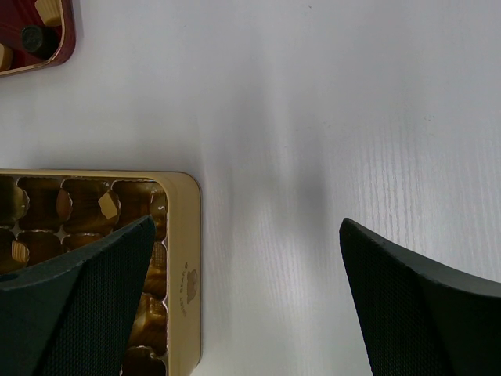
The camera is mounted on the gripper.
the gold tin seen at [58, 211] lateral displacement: left: 16.5cm
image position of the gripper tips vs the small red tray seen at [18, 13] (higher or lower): lower
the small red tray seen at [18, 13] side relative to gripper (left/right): left
